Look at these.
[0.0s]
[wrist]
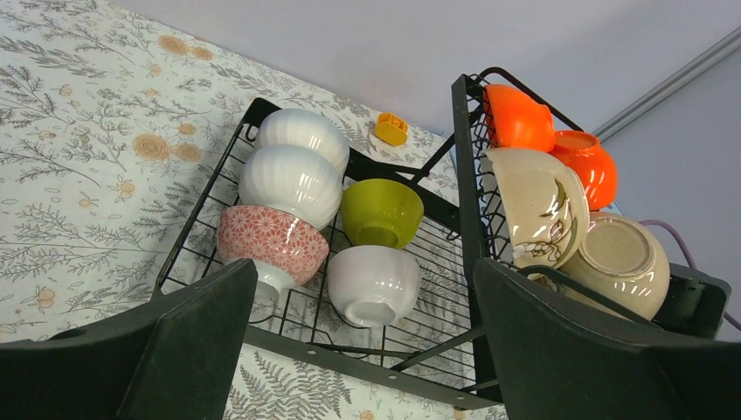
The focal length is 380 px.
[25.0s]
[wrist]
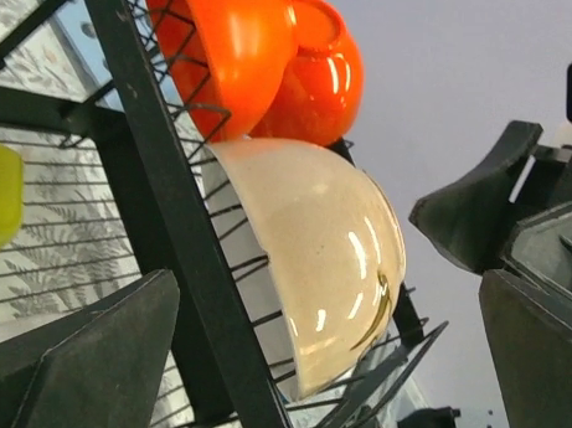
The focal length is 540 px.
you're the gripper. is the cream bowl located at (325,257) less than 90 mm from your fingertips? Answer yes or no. Yes
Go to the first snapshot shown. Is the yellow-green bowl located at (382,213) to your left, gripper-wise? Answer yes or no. No
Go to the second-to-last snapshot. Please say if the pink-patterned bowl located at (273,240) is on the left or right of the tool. left
